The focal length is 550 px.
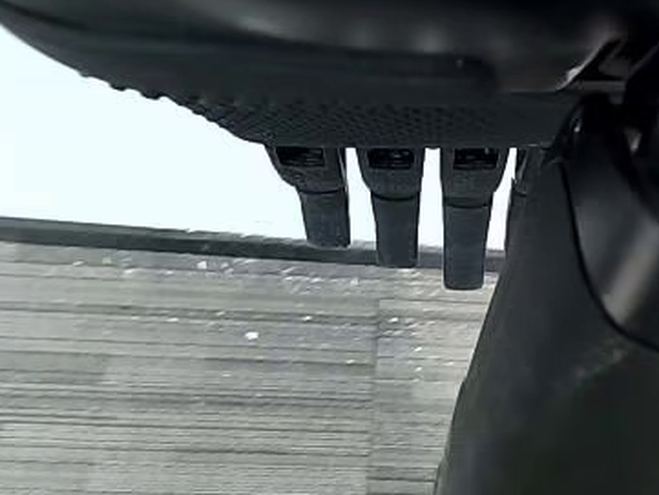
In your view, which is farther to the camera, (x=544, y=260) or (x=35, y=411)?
(x=35, y=411)

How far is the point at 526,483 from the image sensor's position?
0.07m

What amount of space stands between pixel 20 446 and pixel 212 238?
0.886 feet

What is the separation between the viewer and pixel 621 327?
5.5 cm

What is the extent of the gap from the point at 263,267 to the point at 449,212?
482 mm

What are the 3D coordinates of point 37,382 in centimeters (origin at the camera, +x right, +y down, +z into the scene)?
(-28.5, 13.6, 63.1)

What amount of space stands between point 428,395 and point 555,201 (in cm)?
53.7

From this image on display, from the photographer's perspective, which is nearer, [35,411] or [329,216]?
[329,216]

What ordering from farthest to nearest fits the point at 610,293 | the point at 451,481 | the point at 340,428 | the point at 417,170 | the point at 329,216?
the point at 340,428 → the point at 329,216 → the point at 417,170 → the point at 451,481 → the point at 610,293

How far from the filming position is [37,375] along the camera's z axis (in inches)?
24.90

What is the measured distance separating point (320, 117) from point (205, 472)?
572 millimetres

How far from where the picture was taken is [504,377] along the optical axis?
71 mm

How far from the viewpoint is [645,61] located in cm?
5.4

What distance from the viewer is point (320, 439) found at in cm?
57.6

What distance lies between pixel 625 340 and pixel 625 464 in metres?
0.02

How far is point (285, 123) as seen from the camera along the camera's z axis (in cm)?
8.7

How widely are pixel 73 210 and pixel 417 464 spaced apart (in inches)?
16.99

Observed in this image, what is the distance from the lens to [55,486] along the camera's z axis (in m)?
0.61

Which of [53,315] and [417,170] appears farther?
[53,315]

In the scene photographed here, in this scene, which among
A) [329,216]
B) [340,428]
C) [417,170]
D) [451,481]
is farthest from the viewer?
[340,428]

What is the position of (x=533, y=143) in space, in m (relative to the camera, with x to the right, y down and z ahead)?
(0.033, -0.017, 0.086)

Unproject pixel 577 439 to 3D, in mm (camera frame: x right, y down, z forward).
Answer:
(31, 24, 64)

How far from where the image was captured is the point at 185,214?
605 mm
